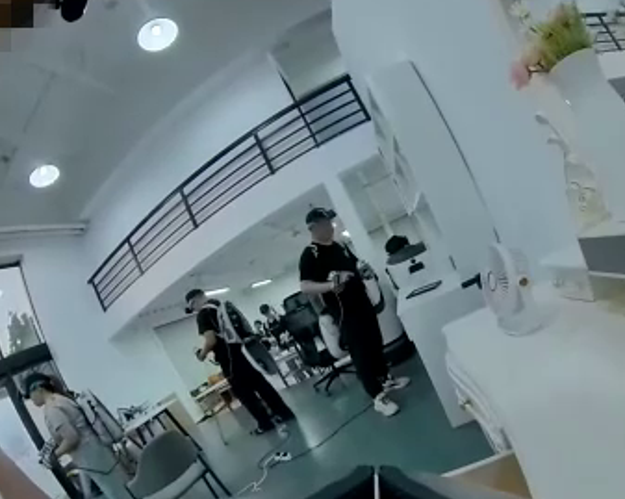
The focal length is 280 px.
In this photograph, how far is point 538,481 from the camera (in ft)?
0.46

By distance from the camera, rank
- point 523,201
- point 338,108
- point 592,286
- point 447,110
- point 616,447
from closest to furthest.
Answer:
point 616,447
point 592,286
point 523,201
point 447,110
point 338,108

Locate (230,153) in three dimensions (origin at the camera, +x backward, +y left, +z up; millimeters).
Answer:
(-4346, 1226, 1456)

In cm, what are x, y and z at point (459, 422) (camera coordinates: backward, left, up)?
(-121.1, -80.6, -94.4)

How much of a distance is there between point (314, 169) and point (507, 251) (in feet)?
11.88

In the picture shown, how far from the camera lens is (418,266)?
274.7 centimetres

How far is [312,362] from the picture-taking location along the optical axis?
286.9 cm

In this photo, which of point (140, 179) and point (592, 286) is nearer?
point (592, 286)

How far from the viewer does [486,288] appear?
52.0 centimetres

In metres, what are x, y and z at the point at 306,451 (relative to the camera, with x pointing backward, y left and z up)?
(-1.852, 0.110, -1.571)

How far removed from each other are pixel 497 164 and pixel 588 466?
102.7 cm

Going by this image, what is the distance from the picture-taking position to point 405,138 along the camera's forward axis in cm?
135.5

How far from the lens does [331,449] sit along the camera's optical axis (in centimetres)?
171.5

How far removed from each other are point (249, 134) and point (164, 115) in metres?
1.66

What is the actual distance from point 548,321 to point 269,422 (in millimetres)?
3001

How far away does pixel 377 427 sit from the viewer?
67.02 inches

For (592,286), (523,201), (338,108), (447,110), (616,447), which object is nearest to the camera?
(616,447)

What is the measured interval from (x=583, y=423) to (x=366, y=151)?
3.81 m

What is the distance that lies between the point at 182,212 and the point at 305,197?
2.00 m

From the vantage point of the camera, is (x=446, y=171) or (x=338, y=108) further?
(x=338, y=108)

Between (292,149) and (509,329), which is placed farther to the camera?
(292,149)

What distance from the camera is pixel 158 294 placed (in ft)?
15.52

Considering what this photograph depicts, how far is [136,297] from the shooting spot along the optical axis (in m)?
4.88
